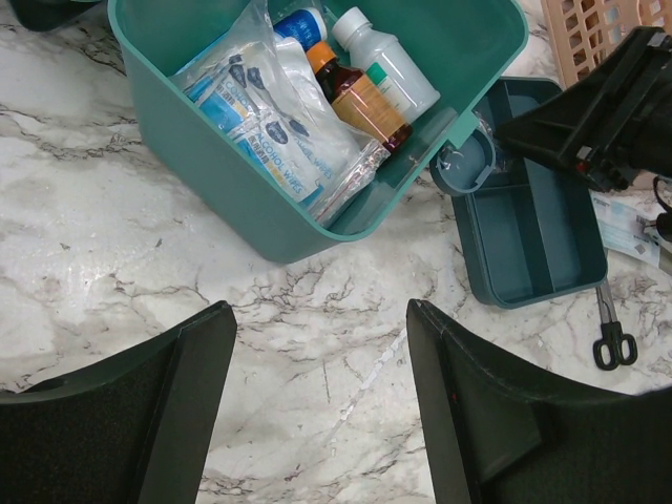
Given pixel 177,333 and pixel 150,460, return the one farther from the camera.
Answer:
pixel 177,333
Given pixel 545,51 and pixel 317,265, return the one farther from the camera.
Answer:
pixel 545,51
Given pixel 116,91 and pixel 379,197, return the one farther from the camera.
Answer:
pixel 116,91
I need to know: is pixel 309,48 over 60 centimeters from the camera? Write 1 for yes and 0 for no.
Answer:
0
Now find how far pixel 177,333 is from pixel 379,197. Answer in centimeters.
Answer:
15.5 centimeters
What's the as-the-crow-flies distance from pixel 545,51 to pixel 317,265 (centimeters)?
Answer:
37.3 centimeters
